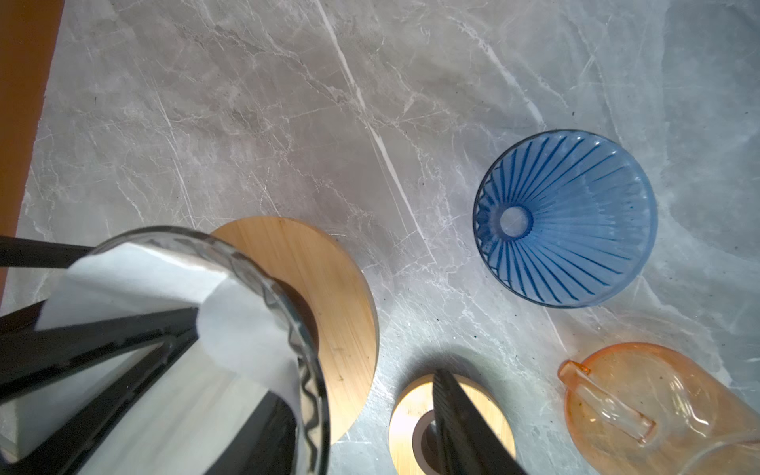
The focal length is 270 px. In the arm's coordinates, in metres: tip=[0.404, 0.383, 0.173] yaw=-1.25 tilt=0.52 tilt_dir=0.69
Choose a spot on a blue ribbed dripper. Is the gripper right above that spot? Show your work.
Blue ribbed dripper: pixel (563, 218)
Where the gripper would land: (382, 342)
Offset right in the image: about 0.119 m
Offset up in the image: about 0.058 m
Image right, in the arm's axes = (cos(yaw), sin(yaw)) = (cos(-1.25), sin(-1.25)) = (0.315, -0.949)
Image up, in the arm's axes = (-sin(yaw), cos(yaw)) = (0.949, 0.315)
Move = offset right * image right + offset up * image up = 0.119 * (0.315, -0.949) + 0.058 * (0.949, 0.315) = (0.093, -0.095) m
New position = tip + move = (0.404, 0.383) + (0.093, -0.095) = (0.497, 0.288) m
Length of the move = sqrt(0.093^2 + (-0.095)^2) = 0.133 m
Lined up (within 0.02 m)? 0.133 >= 0.02, so no
